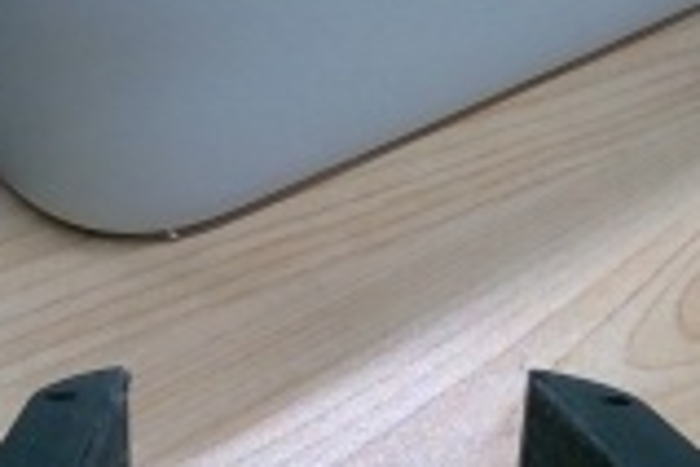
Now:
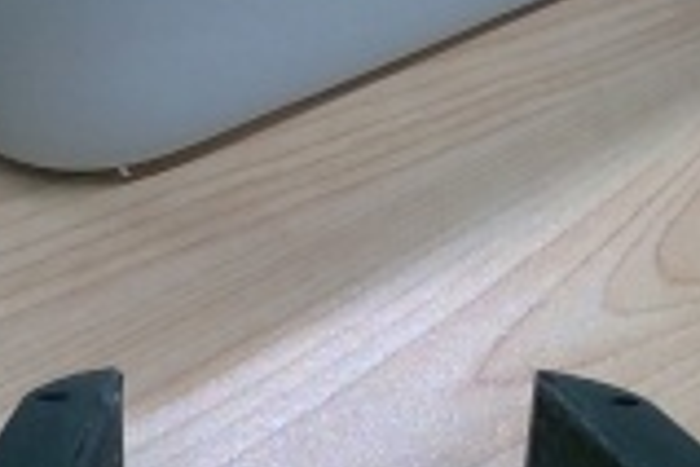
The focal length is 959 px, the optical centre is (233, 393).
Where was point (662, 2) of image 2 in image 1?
[682, 67]
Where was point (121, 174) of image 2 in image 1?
[169, 235]
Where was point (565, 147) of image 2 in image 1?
[589, 207]
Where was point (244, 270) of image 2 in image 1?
[282, 322]
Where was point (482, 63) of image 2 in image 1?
[508, 125]
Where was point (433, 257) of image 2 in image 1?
[463, 312]
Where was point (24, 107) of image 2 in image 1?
[78, 166]
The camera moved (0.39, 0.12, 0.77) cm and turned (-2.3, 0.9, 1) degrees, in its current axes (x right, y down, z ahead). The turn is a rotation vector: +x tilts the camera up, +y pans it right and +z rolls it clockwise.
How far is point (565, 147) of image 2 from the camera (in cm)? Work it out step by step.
Same point in image 1: (589, 207)
Lens distortion: small
Without the rotation = (589, 207) rotated by (2.3, -0.9, -1) degrees = (571, 162)
Shift in y = 162 - 147 = 15 px
Pixels from centre = 162 - 393 = -231 px
Depth = (focal length × move down - pixels from centre × move ahead) / shift = (959 × 0.12 - (-231) × 0.77) / 15 = (115.08 - (-177.87)) / 15 = 292.95 / 15 = 19.5 cm
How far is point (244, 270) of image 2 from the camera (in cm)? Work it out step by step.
Same point in image 1: (282, 322)
Lens distortion: small
Without the rotation = (282, 322) rotated by (2.3, -0.9, -1) degrees = (265, 283)
Shift in x = 265 - 244 = 21 px
Pixels from centre = 265 - 233 = 32 px
Depth = (focal length × move right - pixels from centre × move ahead) / shift = (959 × 0.39 - 32 × 0.77) / 21 = (374.01 - 24.64) / 21 = 349.37 / 21 = 16.6 cm
